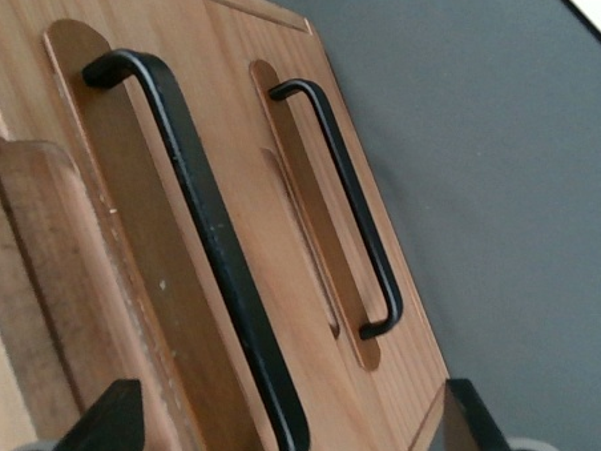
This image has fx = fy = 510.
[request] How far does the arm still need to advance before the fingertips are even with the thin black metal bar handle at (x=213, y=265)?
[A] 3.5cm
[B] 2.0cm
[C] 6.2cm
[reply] [A]
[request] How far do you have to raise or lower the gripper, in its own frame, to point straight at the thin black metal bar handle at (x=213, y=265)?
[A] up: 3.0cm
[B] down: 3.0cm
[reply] [A]
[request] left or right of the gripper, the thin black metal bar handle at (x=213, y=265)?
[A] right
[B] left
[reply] [B]
